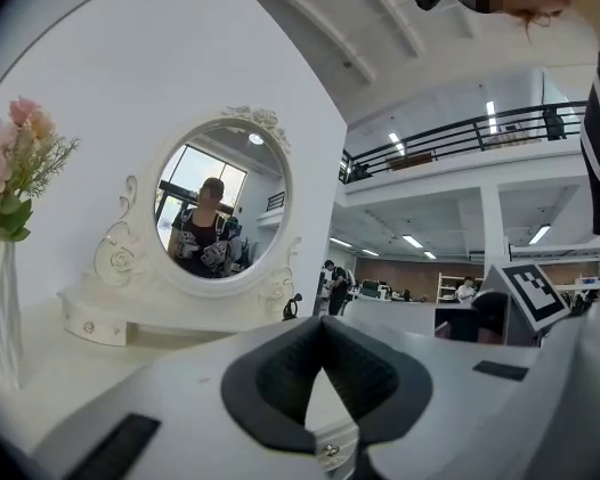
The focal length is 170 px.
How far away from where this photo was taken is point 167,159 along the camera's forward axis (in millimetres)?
411

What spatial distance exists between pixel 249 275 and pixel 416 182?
2.748m

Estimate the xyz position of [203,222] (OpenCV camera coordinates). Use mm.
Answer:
(-302, -50, 508)

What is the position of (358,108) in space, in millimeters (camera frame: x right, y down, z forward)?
(1375, -3199, 3361)

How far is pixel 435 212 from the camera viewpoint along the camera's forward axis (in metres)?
2.867

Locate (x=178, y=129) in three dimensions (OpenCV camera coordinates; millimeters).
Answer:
(-380, -328, 414)

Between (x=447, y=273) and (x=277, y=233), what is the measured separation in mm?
6963

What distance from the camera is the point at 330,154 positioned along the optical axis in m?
0.857

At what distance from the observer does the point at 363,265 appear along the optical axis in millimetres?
5876

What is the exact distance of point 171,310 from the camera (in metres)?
0.425

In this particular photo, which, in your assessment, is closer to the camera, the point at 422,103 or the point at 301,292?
the point at 301,292

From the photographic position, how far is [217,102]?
0.473 metres

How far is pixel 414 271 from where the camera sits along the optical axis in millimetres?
5489

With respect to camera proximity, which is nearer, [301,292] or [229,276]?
[229,276]

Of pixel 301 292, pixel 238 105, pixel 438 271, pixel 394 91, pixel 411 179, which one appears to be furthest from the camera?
pixel 438 271

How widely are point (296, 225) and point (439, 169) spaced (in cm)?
248.4

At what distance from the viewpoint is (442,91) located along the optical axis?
2094 mm

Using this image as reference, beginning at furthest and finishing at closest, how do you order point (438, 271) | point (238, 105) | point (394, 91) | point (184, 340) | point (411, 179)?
1. point (438, 271)
2. point (394, 91)
3. point (411, 179)
4. point (238, 105)
5. point (184, 340)

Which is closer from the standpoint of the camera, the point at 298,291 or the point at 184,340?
the point at 184,340

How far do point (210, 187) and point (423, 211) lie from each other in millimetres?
3789

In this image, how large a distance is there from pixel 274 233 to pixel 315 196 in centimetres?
27.1

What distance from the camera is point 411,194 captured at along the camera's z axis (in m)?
2.276

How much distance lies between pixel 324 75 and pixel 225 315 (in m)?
4.773
